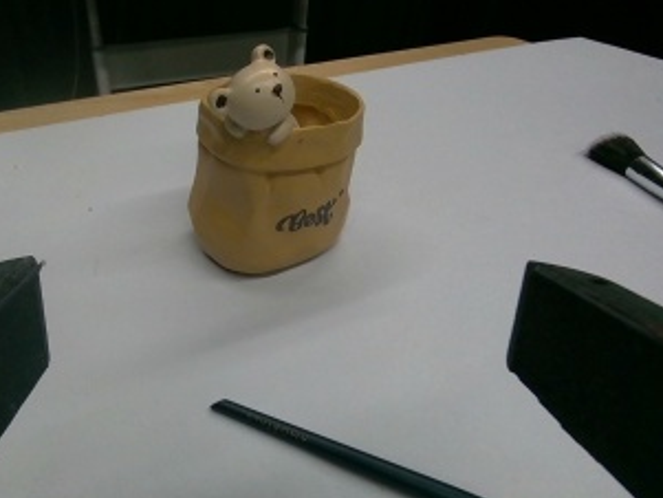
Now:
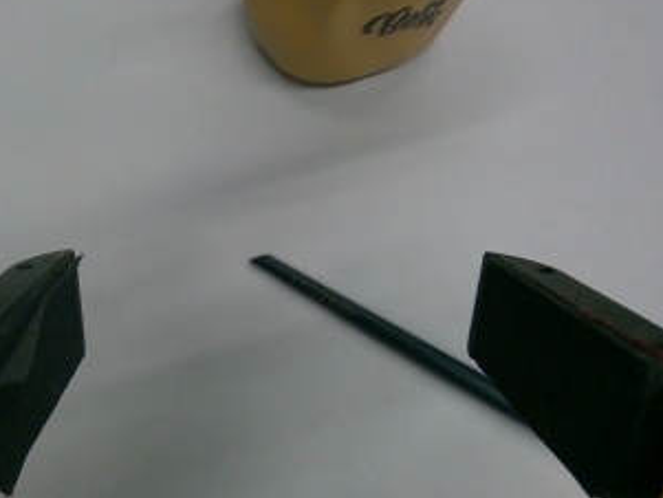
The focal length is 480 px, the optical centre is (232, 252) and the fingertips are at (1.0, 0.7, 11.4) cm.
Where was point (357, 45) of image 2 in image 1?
[275, 239]
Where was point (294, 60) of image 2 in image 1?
[232, 258]
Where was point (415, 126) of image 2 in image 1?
[335, 296]
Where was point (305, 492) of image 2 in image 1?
out of view
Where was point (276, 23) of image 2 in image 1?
[215, 232]
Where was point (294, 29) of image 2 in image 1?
[227, 234]
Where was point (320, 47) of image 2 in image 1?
[248, 243]
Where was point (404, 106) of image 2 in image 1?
[324, 284]
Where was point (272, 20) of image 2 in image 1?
[211, 232]
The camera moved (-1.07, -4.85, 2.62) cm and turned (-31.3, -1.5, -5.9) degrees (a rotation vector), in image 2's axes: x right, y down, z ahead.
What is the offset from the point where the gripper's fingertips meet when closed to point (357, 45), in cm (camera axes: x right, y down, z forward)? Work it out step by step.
Same point in image 1: (275, 239)
Lens distortion: small
With the camera's turn undone = (275, 239) rotated by (31.3, 1.5, 5.9) degrees = (314, -51)
Disparity in y = -51 - 45 = -96 px
Pixels from centre = -51 - 252 = -303 px
Depth = (focal length · move down - pixels from centre · move ahead) / disparity = (480 · (-4.85) - (-303) · 2.62) / (-96) = (-2328 - (-793.86)) / (-96) = -1534.14 / (-96) = 16.0 cm
Right of the camera = (x - centre x) · depth / focal length = (357 - 232) · 16.0 / 480 = 4.2 cm
Down from the camera = (y - centre y) · depth / focal length = (45 - 252) · 16.0 / 480 = -6.9 cm
Offset = (right, down, depth) - fingertips = (4.2, -6.9, 16.0) - (1.0, 0.7, 11.4) = (3.2, -7.6, 4.6) cm
Would the fingertips close on that exact spot? no
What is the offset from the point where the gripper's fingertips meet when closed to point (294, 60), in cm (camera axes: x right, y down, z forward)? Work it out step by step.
Same point in image 1: (232, 258)
Lens distortion: small
With the camera's turn undone = (232, 258) rotated by (31.3, 1.5, 5.9) degrees = (261, -30)
Disparity in y = -30 - 60 = -90 px
Pixels from centre = -30 - 252 = -282 px
Depth = (focal length · move down - pixels from centre · move ahead) / disparity = (480 · (-4.85) - (-282) · 2.62) / (-90) = (-2328 - (-738.84)) / (-90) = -1589.16 / (-90) = 17.7 cm
Right of the camera = (x - centre x) · depth / focal length = (294 - 232) · 17.7 / 480 = 2.3 cm
Down from the camera = (y - centre y) · depth / focal length = (60 - 252) · 17.7 / 480 = -7.1 cm
Offset = (right, down, depth) - fingertips = (2.3, -7.1, 17.7) - (1.0, 0.7, 11.4) = (1.3, -7.8, 6.3) cm
Would the fingertips close on that exact spot? no
